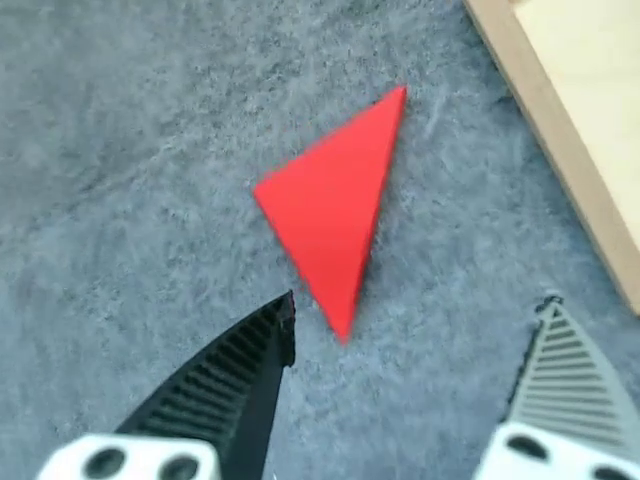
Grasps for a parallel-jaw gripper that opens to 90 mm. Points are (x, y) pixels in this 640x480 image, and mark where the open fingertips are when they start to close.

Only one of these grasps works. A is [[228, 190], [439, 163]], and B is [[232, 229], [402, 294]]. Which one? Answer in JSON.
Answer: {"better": "A", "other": "slips"}

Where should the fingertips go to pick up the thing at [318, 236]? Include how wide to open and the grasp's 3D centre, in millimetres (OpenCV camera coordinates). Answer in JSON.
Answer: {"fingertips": [[235, 188], [409, 227]], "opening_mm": 70, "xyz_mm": [0, -13, 172]}

